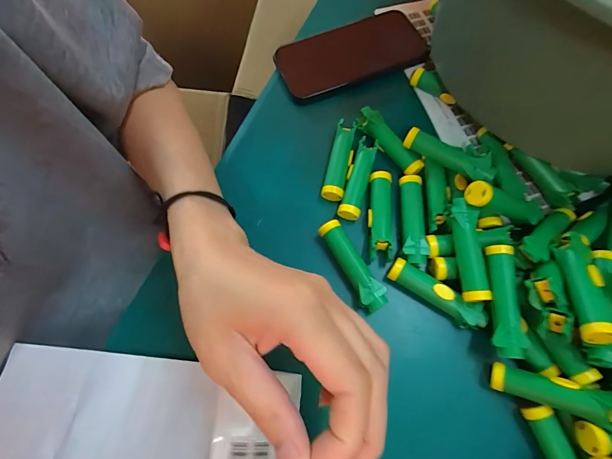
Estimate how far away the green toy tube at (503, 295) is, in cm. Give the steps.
Endpoints: (501, 243), (510, 359)
Real size ≈ 8.7 cm
Apparent size = sqrt((510 - 501)^2 + (359 - 243)^2) = 116 px
Focal length ≈ 350 px
Depth = focal length * real size / apparent size = 350 * 8.7 / 116 = 26.2 cm
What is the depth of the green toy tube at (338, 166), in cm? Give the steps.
Endpoints: (349, 126), (330, 202)
Real size ≈ 7.4 cm
Apparent size = sqrt((349 - 330)^2 + (202 - 126)^2) = 78 px
Depth = focal length * real size / apparent size = 350 * 7.4 / 78 = 33.2 cm
